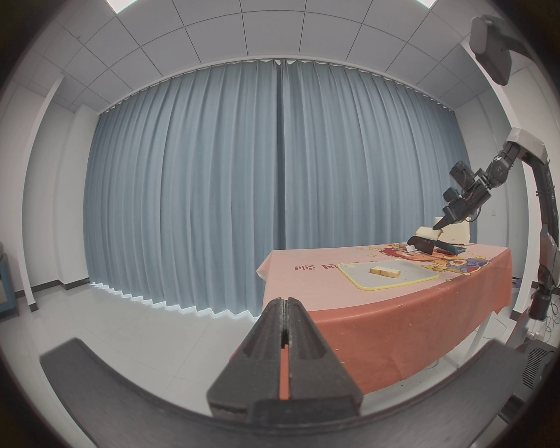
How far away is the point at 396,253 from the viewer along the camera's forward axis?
1.831 feet

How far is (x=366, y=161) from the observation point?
128.8 cm

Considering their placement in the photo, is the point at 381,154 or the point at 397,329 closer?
the point at 397,329

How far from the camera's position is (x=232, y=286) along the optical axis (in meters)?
1.290

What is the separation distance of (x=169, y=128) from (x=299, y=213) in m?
1.694

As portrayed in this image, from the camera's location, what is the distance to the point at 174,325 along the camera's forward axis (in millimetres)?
1027

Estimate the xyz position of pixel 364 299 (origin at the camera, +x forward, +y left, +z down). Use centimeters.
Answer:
(24.5, -16.2, 14.9)

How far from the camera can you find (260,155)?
128.5cm

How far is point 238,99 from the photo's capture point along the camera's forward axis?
1.280 meters

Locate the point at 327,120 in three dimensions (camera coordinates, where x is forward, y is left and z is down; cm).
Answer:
(128.4, -46.9, -99.0)

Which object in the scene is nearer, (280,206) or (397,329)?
(397,329)

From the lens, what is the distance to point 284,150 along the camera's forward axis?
126.5 cm

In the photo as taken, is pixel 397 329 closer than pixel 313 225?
Yes

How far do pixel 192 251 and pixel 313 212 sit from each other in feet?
3.834

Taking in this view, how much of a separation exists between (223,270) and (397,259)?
1338 millimetres

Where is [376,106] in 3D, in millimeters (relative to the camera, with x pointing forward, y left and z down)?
(1288, -1106, -1313)

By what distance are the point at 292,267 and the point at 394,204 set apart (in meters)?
1.423

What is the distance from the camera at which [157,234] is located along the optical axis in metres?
1.271

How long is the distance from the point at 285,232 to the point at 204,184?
858mm

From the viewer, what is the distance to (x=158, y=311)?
1.180 meters

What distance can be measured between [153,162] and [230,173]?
94.6 cm
